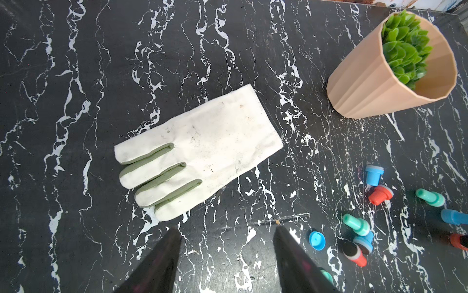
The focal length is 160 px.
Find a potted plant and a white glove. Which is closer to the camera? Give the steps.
Potted plant: pixel (380, 84), depth ≈ 23.6 cm
White glove: pixel (203, 147), depth ≈ 27.1 cm
Comparison: 23.6 < 27.1
Answer: potted plant
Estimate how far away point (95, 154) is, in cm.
25.0
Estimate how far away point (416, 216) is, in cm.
32.7
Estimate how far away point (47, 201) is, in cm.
22.9
